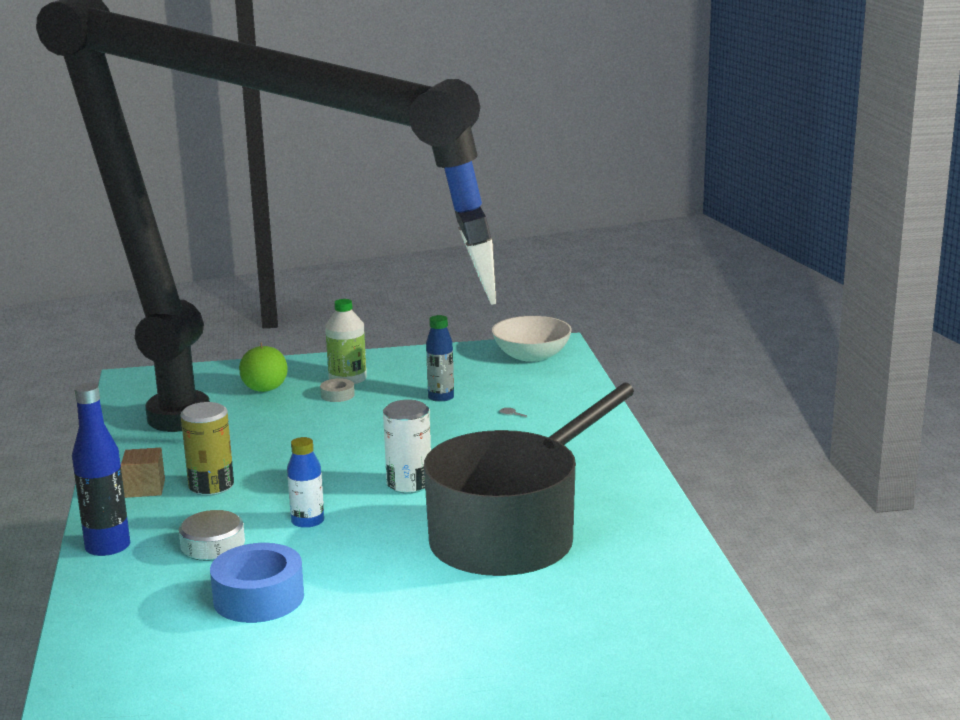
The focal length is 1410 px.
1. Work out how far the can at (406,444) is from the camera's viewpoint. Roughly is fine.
About 2.0 meters from the camera.
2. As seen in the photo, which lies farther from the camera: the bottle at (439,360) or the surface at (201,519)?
The bottle at (439,360) is further.
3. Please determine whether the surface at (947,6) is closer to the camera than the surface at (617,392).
no
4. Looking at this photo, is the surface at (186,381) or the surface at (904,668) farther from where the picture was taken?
The surface at (904,668), by depth.
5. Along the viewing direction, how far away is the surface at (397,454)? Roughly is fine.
The depth is 2.0 meters.
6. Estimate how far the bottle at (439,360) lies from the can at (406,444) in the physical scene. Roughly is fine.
About 0.3 meters, straight-line.
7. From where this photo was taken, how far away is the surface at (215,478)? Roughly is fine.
Maybe 2.0 meters.
